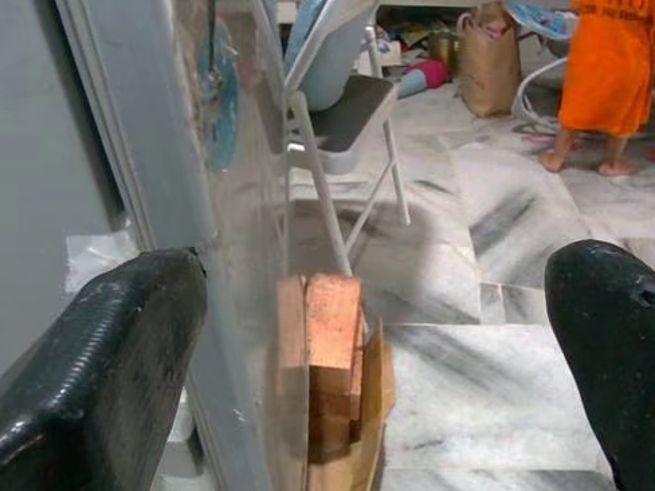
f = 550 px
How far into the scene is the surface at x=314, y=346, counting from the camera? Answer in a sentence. I'd estimate 83.7 centimeters.
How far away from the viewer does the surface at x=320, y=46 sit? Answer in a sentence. Its depth is about 86.3 centimeters.
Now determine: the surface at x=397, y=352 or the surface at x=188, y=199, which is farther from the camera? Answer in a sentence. The surface at x=397, y=352 is more distant.
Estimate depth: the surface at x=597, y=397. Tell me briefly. About 8.4 centimeters from the camera.
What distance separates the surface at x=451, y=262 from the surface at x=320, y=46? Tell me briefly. About 64.4 centimeters apart.
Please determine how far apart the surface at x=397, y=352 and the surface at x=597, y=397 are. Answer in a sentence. The distance is about 102.2 centimeters.
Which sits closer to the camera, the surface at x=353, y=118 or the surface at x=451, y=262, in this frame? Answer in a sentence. That would be the surface at x=353, y=118.
